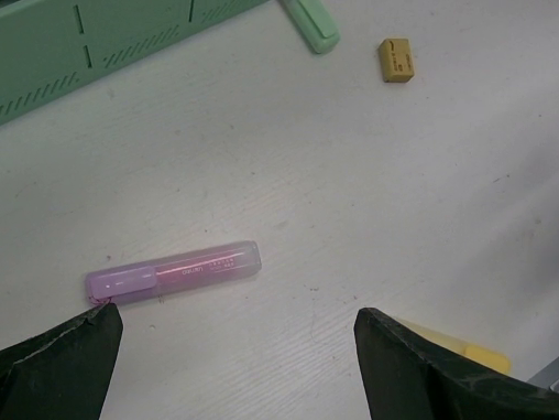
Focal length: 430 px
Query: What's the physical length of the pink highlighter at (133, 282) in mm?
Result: approx. 115 millimeters
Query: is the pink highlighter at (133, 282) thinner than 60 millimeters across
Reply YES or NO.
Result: YES
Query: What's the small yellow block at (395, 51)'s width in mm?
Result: approx. 25 millimeters
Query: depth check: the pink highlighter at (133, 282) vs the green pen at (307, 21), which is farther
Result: the green pen
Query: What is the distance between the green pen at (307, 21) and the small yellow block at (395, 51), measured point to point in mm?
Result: approx. 77 millimeters
